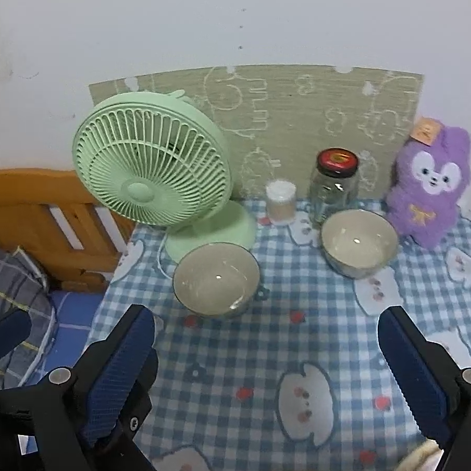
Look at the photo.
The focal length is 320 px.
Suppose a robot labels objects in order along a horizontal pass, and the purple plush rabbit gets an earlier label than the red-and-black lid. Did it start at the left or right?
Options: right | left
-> right
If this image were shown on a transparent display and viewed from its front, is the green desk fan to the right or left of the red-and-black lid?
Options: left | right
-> left
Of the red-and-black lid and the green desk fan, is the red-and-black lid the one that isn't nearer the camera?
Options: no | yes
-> yes
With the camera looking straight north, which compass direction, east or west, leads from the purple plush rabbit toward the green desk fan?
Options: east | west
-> west
